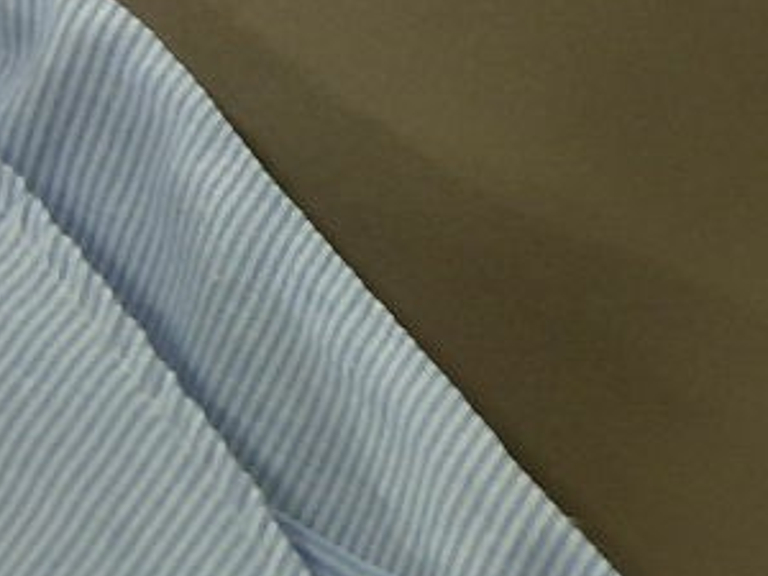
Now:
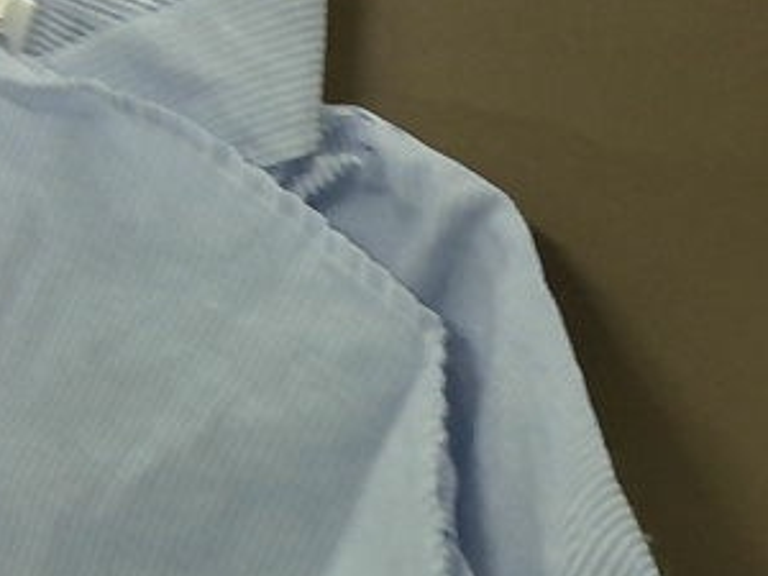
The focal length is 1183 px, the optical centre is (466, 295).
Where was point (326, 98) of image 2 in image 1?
out of view
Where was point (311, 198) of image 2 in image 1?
out of view
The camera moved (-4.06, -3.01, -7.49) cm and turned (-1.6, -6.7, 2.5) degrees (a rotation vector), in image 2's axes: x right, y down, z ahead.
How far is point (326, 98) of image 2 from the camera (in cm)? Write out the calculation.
Same point in image 1: out of view, so can't triangulate
Estimated depth ≈ 28.6 cm
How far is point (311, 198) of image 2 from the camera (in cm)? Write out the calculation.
Same point in image 1: out of view, so can't triangulate
Estimated depth ≈ 28.2 cm
